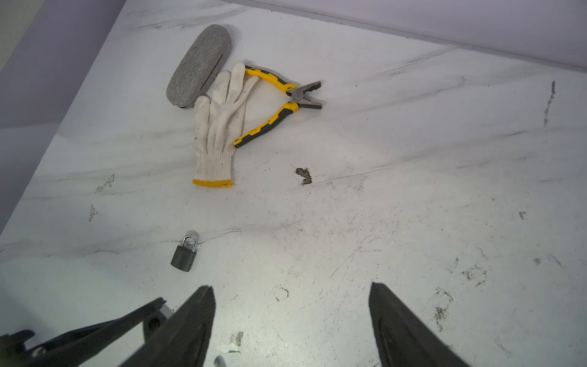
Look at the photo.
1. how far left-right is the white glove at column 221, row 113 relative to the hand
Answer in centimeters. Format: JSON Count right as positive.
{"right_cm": -11.4}
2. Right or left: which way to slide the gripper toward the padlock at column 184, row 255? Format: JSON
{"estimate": "left"}
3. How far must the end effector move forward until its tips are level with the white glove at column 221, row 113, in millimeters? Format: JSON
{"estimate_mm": 300}
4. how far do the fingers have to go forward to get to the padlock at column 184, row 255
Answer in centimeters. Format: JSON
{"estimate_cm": 17.9}
